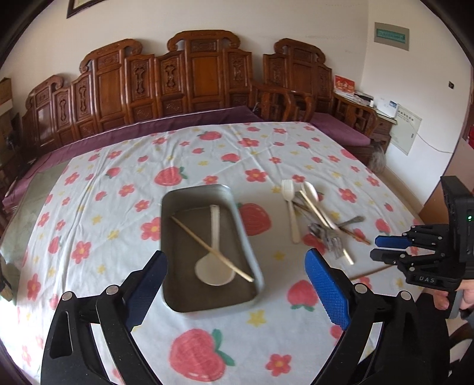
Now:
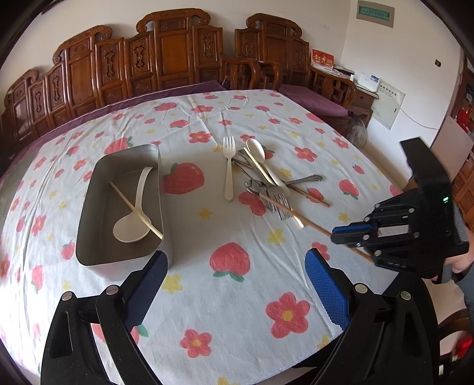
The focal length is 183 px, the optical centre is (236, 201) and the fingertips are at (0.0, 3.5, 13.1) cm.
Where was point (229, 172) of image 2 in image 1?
[293, 216]
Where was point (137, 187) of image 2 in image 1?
[211, 227]
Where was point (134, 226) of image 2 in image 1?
[215, 268]
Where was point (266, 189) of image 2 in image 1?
[325, 232]
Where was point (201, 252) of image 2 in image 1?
[278, 290]
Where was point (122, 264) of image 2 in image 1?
[222, 310]
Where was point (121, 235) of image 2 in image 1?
[206, 278]
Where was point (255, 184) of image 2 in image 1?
[316, 228]
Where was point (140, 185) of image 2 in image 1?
[213, 225]
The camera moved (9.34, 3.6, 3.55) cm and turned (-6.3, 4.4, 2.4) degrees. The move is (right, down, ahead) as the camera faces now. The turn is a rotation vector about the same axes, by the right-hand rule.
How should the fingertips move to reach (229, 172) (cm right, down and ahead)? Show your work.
Match in image 1: (293, 216)
Lens distortion: small
Without the rotation = (293, 216) rotated by (6.3, -4.4, -2.4) degrees = (278, 194)
Shift in x = 278 - 229 = 49 px
Pixels from centre = 278 - 236 = 42 px
Depth = (focal length × move right - pixels from centre × move ahead) / shift = (183 × 9.34 - 42 × 3.55) / 49 = (1709.22 - 149.1) / 49 = 1560.12 / 49 = 31.8 cm
Right of the camera = (x - centre x) × depth / focal length = (229 - 236) × 31.8 / 183 = -1.2 cm
Down from the camera = (y - centre y) × depth / focal length = (172 - 201) × 31.8 / 183 = -5.0 cm
From the fingertips = (right, down, depth) - fingertips = (-1.2, -5.0, 31.8) - (0.0, 3.5, 13.1) = (-1.2, -8.5, 18.7) cm
Is that point where the fingertips would close? no
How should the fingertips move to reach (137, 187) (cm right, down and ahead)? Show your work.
Match in image 1: (211, 227)
Lens distortion: too large to triangulate
Depth by eye ≈ 25.8 cm
Right of the camera ≈ -15.7 cm
Down from the camera ≈ -2.3 cm
From the fingertips = (right, down, depth) - fingertips = (-15.7, -2.3, 25.8) - (0.0, 3.5, 13.1) = (-15.7, -5.8, 12.7) cm
Is that point where the fingertips would close? no
